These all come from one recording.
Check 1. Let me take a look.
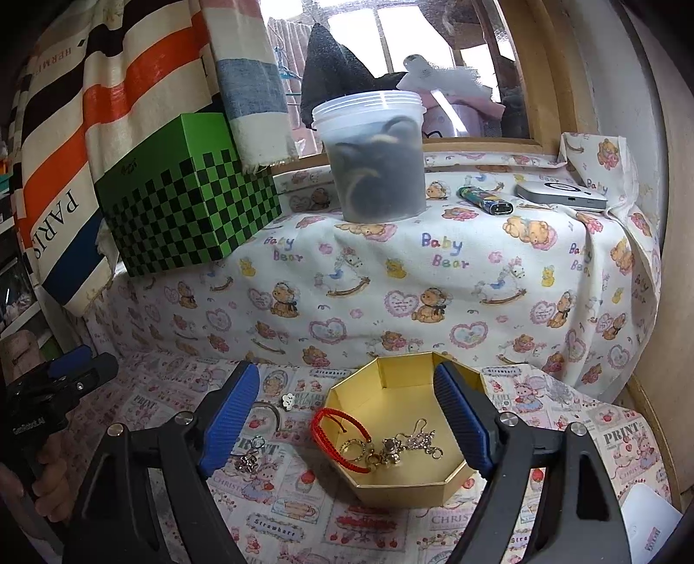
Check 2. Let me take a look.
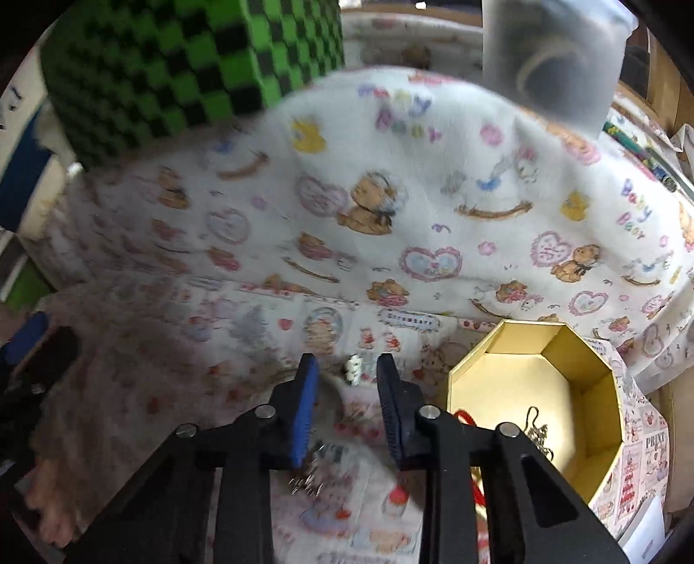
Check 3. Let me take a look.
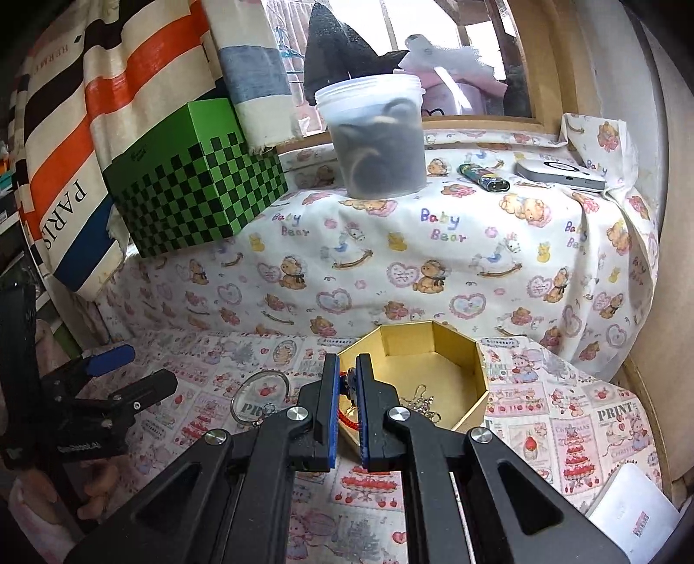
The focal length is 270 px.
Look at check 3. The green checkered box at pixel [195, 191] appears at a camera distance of 0.198 metres.
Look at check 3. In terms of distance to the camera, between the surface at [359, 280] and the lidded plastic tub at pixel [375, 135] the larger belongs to the surface at [359, 280].
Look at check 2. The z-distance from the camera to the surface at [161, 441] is 0.130 metres.
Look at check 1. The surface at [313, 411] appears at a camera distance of 0.226 metres.
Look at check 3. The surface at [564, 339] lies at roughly 0.208 metres from the camera.
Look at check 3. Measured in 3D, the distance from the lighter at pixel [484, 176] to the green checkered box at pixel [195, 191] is 0.257 metres.
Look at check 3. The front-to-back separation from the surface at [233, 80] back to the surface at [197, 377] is 0.103 metres.
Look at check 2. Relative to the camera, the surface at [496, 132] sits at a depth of 0.081 metres.
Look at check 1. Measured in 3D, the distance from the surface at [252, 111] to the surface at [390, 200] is 0.152 metres.
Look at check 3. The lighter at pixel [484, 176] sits 0.197 metres from the camera.
